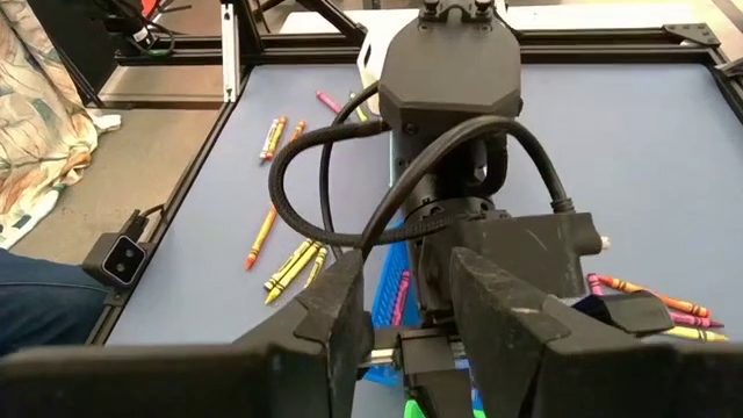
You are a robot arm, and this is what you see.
| the yellow crayon @ 300,250 distance from fingertips | 33 cm |
